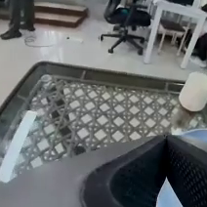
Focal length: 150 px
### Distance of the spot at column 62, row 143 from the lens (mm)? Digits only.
351

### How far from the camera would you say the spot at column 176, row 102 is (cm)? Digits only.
42.6

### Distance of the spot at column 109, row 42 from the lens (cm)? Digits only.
195.5

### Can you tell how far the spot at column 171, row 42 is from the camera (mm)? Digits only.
2045

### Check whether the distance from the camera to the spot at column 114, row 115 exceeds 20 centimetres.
Yep.

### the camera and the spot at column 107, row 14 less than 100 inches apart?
Yep.

